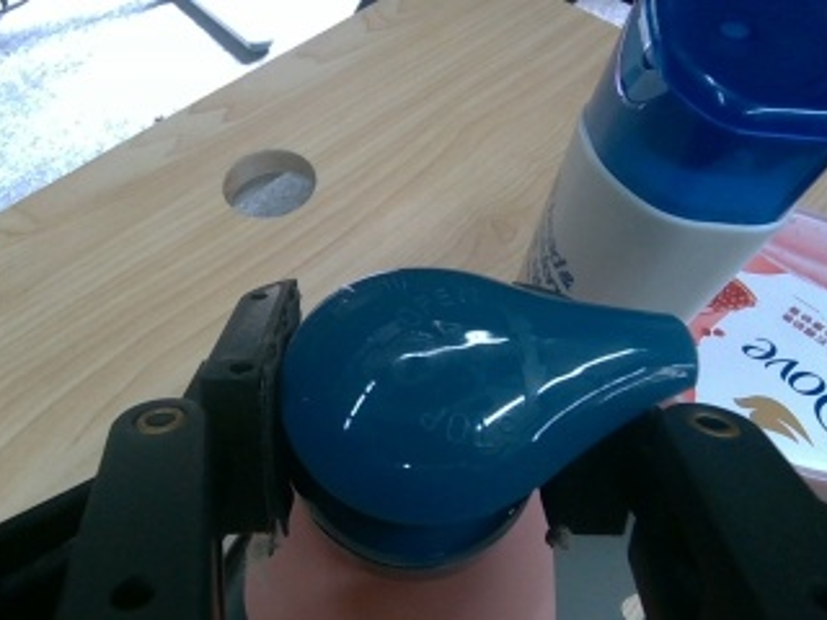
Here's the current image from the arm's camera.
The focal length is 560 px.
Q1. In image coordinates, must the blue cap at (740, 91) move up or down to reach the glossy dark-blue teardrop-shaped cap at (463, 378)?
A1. Down.

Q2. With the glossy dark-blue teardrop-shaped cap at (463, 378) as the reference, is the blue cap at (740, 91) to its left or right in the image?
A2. Right.

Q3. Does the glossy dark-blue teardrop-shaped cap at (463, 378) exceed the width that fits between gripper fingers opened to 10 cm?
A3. No.

